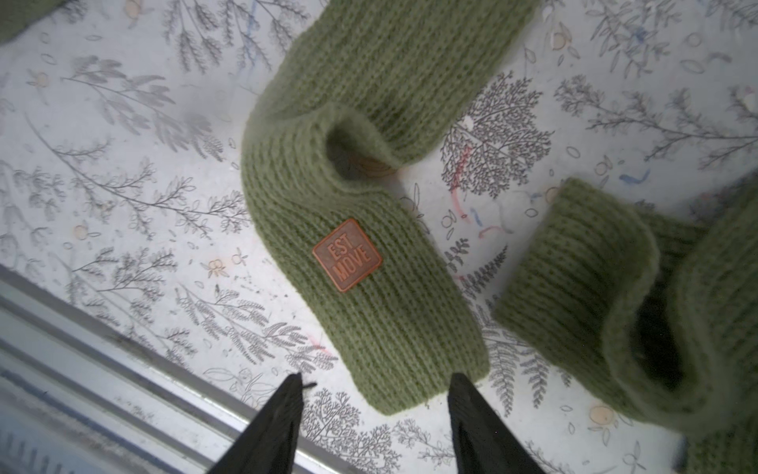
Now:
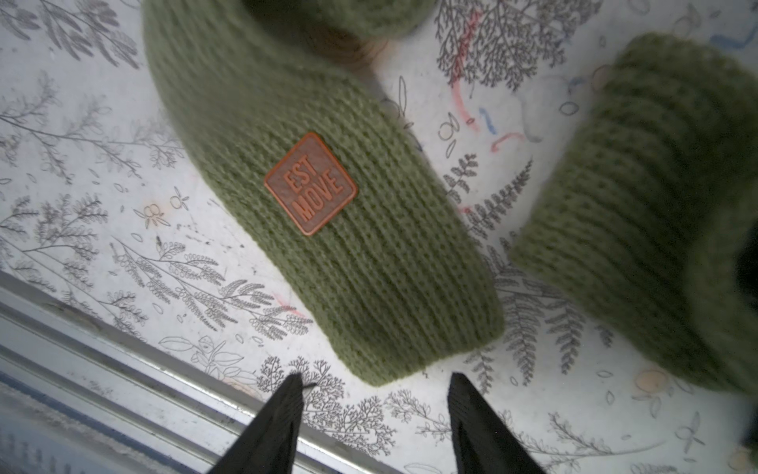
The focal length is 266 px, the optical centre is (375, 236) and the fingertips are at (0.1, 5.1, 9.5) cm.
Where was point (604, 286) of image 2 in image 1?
[557, 341]
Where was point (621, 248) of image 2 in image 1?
[568, 314]
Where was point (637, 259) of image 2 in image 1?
[580, 322]
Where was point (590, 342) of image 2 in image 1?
[554, 382]
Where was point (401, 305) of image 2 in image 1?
[410, 348]
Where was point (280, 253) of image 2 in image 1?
[319, 304]
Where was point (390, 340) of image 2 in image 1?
[401, 376]
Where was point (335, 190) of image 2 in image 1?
[366, 259]
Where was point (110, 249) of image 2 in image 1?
[174, 292]
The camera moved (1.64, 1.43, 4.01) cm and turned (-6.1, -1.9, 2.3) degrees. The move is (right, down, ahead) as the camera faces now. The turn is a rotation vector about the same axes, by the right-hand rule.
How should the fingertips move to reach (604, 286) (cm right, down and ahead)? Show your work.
Same point in image 1: (557, 341)
Lens distortion: small
Corrected for the turn = (557, 341) rotated by (6.1, 1.9, -2.3) degrees = (567, 304)
Parallax in x = 567 - 604 = -37 px
Pixels from centre = 567 - 375 = 192 px
Depth = (focal length × move right - pixels from centre × move ahead) / parallax = (266 × 1.64 - 192 × 4.01) / (-37) = (436.24 - 769.92) / (-37) = -333.68 / (-37) = 9.0 cm
Right of the camera = (x - centre x) × depth / focal length = (604 - 375) × 9.0 / 266 = 7.7 cm
Down from the camera = (y - centre y) × depth / focal length = (286 - 236) × 9.0 / 266 = 1.7 cm
From the fingertips = (right, down, depth) - fingertips = (7.7, 1.7, 9.0) - (0.1, 5.1, 9.5) = (7.6, -3.4, -0.5) cm
Between the fingers? no
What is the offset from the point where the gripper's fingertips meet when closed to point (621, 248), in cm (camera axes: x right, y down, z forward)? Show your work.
Same point in image 1: (568, 314)
Lens distortion: small
Corrected for the turn = (568, 314) rotated by (6.1, 1.9, -2.3) degrees = (579, 278)
Parallax in x = 579 - 621 = -42 px
Pixels from centre = 579 - 375 = 204 px
Depth = (focal length × move right - pixels from centre × move ahead) / parallax = (266 × 1.64 - 204 × 4.01) / (-42) = (436.24 - 818.04) / (-42) = -381.8 / (-42) = 9.1 cm
Right of the camera = (x - centre x) × depth / focal length = (621 - 375) × 9.1 / 266 = 8.4 cm
Down from the camera = (y - centre y) × depth / focal length = (248 - 236) × 9.1 / 266 = 0.4 cm
From the fingertips = (right, down, depth) - fingertips = (8.4, 0.4, 9.1) - (0.1, 5.1, 9.5) = (8.3, -4.7, -0.4) cm
Between the fingers? no
